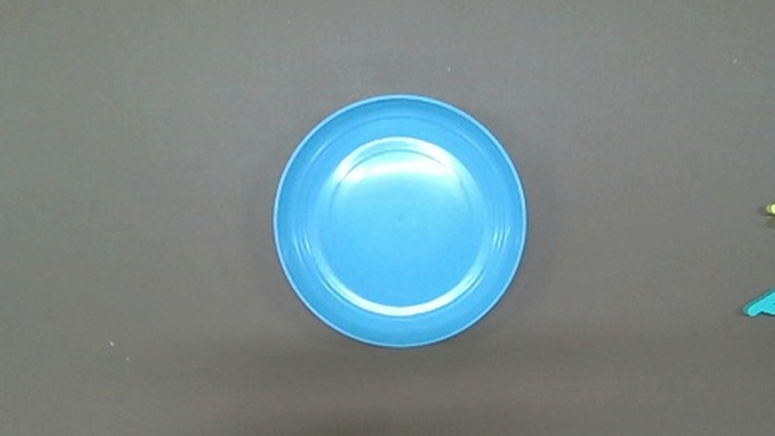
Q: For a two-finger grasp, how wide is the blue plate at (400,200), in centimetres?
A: 19.8cm
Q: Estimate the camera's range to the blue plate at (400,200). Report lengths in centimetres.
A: 52.0cm
